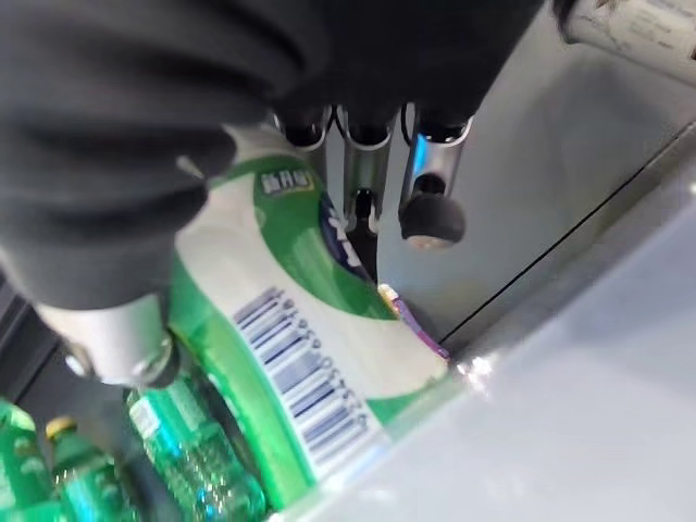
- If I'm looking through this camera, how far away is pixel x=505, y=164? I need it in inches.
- Approximately 11.9 inches
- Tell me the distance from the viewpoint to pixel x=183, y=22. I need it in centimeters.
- Approximately 4.2 centimeters
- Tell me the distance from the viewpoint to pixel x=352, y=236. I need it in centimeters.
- Approximately 13.8 centimeters
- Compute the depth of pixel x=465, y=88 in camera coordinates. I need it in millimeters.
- Approximately 72 millimeters
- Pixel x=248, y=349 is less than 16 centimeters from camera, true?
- Yes
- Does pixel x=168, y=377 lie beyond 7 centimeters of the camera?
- Yes
